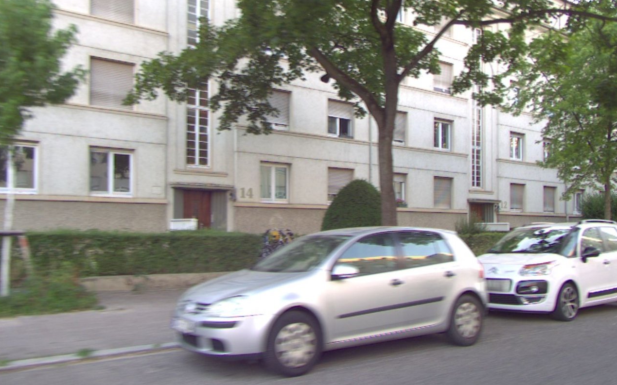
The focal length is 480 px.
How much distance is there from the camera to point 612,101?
38.9 ft

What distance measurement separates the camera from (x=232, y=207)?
1912 centimetres

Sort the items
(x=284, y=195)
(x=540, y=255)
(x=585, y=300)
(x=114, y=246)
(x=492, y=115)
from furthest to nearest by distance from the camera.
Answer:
(x=492, y=115)
(x=284, y=195)
(x=114, y=246)
(x=585, y=300)
(x=540, y=255)

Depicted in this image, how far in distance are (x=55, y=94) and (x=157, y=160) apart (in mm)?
9184

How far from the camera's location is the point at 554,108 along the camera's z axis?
59.1ft

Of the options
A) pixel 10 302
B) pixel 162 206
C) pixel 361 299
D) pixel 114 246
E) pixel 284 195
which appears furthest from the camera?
pixel 284 195

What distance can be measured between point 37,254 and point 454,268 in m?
7.56

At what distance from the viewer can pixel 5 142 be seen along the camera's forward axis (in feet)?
25.5

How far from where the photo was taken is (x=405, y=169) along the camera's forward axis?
25.1 m

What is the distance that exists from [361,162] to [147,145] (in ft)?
34.2

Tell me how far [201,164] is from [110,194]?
3.85m

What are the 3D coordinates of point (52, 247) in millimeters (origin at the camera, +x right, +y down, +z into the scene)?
(-5045, 1033, 8943)

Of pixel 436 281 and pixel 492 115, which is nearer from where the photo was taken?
pixel 436 281

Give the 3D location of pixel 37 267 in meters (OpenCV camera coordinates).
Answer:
(-5.28, 1.40, 8.78)

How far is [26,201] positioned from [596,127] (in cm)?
1992

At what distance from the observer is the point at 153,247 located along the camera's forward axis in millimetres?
10235

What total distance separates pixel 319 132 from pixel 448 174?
361 inches

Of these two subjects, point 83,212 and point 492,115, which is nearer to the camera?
point 83,212

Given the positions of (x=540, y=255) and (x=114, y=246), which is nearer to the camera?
(x=540, y=255)

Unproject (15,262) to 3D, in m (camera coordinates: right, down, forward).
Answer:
(-5.62, 1.29, 8.62)

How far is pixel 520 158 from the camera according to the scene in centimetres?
3126

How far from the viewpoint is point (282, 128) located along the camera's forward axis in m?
20.6

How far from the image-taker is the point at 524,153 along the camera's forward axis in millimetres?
31522
